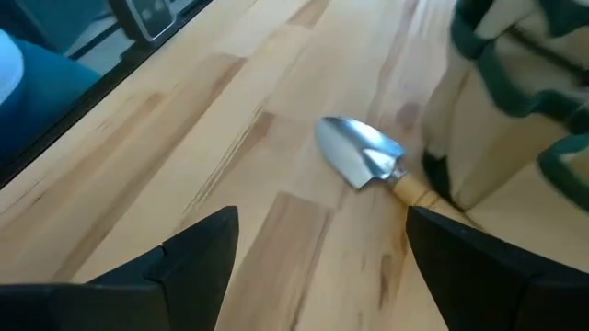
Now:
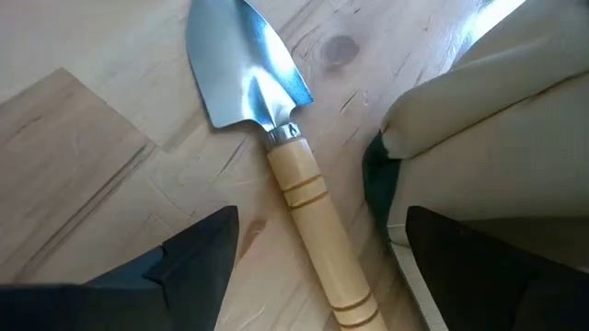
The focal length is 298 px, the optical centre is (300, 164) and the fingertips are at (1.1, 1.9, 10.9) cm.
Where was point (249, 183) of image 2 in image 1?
[389, 211]
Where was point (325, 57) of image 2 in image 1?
[400, 122]
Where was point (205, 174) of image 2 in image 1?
[363, 216]
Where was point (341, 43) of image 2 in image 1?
[407, 109]
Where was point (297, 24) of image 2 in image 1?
[375, 110]
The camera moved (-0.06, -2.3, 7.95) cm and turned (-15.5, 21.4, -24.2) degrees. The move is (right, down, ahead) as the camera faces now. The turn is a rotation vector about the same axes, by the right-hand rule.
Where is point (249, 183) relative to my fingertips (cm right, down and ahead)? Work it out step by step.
In image 1: (389, 211)
Lens distortion: small
Corrected for the turn = (389, 211) rotated by (15.5, -21.4, 24.2) degrees = (268, 139)
Shift in y = 139 - 183 = -44 px
Pixels from centre = 139 - 164 = -25 px
Depth = (focal length × move down - pixels from centre × move ahead) / shift = (298 × (-2.3) - (-25) × 7.95) / (-44) = (-685.4 - (-198.75)) / (-44) = -486.65 / (-44) = 11.1 cm
Right of the camera = (x - centre x) × depth / focal length = (249 - 300) × 11.1 / 298 = -1.9 cm
Down from the camera = (y - centre y) × depth / focal length = (183 - 164) × 11.1 / 298 = 0.7 cm
From the fingertips = (right, down, depth) - fingertips = (-1.9, 0.7, 11.1) - (1.1, 1.9, 10.9) = (-3.0, -1.2, 0.2) cm
Between the fingers? maybe
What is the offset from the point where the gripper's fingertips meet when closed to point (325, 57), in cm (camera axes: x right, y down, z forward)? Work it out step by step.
In image 1: (400, 122)
Lens distortion: small, but the point shifts too little to triangulate reliably
Estimated depth ≈ 15.2 cm
Right of the camera = (x - centre x) × depth / focal length = (325 - 300) × 15.2 / 298 = 1.3 cm
Down from the camera = (y - centre y) × depth / focal length = (57 - 164) × 15.2 / 298 = -5.5 cm
From the fingertips = (right, down, depth) - fingertips = (1.3, -5.5, 15.2) - (1.1, 1.9, 10.9) = (0.2, -7.4, 4.3) cm
Between the fingers? no
